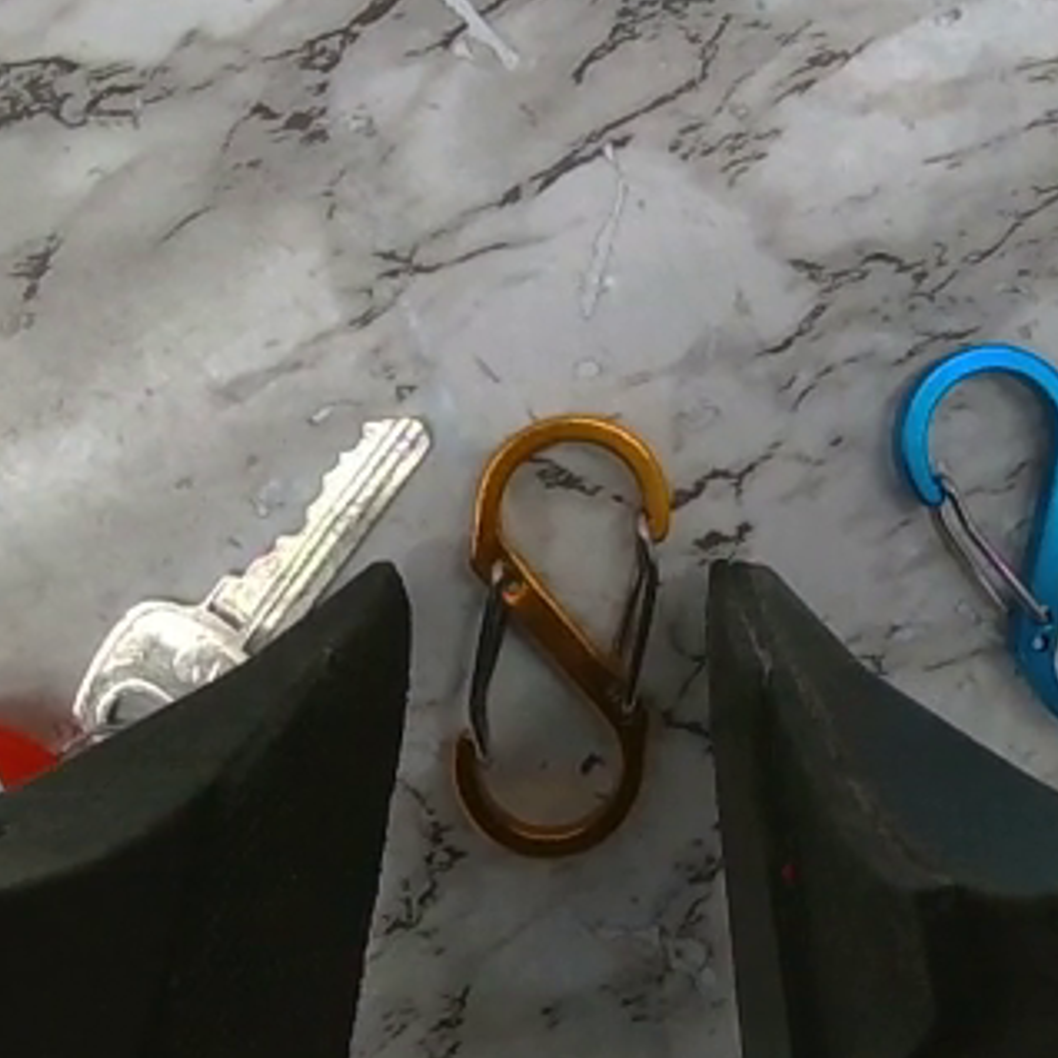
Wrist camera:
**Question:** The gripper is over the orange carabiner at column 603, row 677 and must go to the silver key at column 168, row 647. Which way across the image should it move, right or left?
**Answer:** left

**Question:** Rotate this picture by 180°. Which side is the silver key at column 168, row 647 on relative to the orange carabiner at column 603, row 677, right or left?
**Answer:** right

